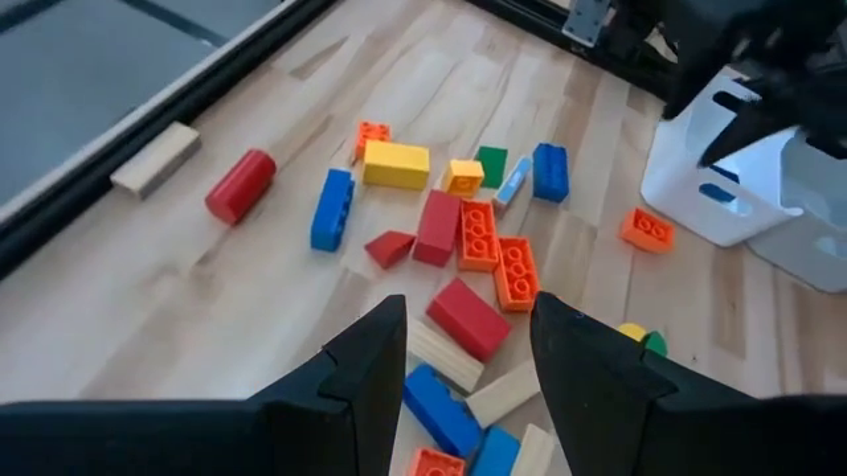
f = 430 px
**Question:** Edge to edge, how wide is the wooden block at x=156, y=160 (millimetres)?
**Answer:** ~30 mm

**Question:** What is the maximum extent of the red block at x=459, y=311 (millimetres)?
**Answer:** ~61 mm

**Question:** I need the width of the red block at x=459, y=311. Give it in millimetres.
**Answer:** ~38 mm

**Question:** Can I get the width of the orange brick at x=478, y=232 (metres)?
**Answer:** ~0.033 m

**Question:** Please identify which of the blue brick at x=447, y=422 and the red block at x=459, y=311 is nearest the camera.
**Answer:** the blue brick

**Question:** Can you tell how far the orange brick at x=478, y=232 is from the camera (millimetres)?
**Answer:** ~396 mm

